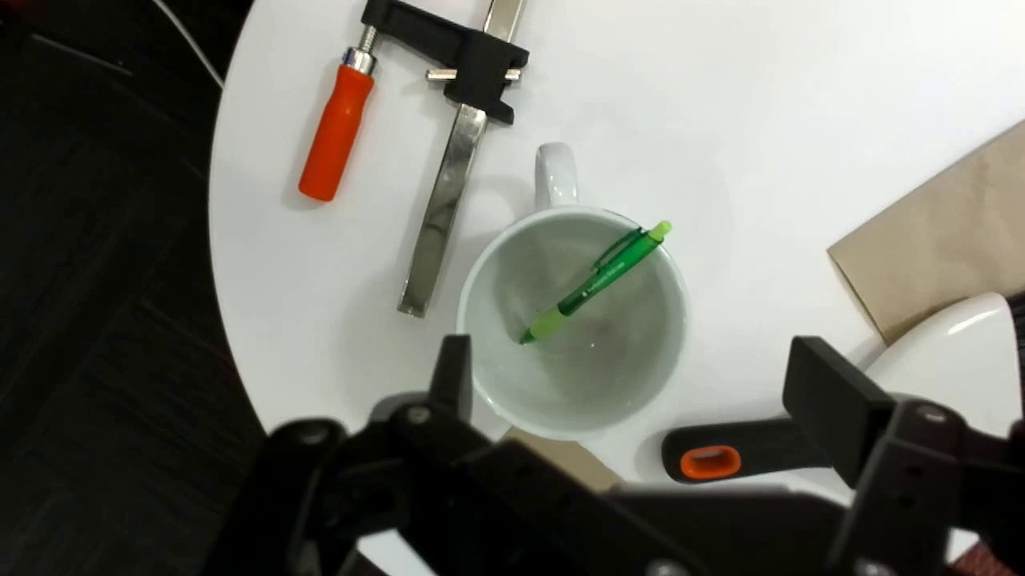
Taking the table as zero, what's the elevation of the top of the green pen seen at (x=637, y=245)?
8.7cm
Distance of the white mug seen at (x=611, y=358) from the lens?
35.2cm
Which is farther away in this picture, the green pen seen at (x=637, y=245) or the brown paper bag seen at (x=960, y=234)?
The brown paper bag
